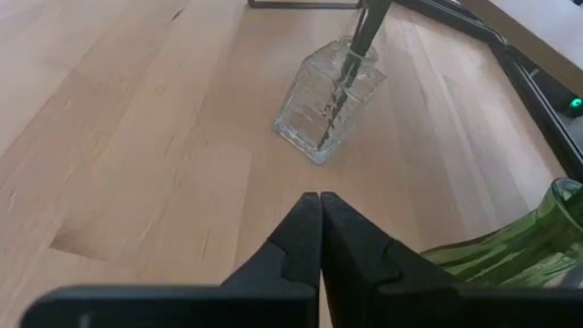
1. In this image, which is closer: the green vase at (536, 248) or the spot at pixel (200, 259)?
the green vase at (536, 248)
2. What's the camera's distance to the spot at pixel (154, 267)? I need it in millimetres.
196 mm
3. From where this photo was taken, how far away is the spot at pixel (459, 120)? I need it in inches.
17.0 in
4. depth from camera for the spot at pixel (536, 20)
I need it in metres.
0.245 m
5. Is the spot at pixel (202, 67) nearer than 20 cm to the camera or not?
no
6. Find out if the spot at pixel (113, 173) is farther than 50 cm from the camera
no
